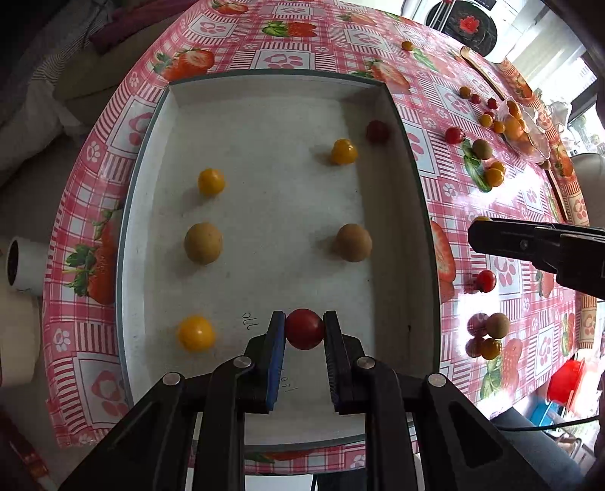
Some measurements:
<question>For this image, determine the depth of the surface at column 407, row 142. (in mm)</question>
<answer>156 mm.</answer>
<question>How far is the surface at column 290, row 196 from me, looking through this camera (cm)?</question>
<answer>16.8 cm.</answer>
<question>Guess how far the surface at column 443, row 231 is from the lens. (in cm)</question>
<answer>18.5 cm.</answer>
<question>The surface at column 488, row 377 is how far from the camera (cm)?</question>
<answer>16.3 cm.</answer>
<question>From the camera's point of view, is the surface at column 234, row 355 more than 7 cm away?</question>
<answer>Yep.</answer>
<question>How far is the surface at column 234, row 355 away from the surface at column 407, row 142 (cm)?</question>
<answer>20.4 cm.</answer>
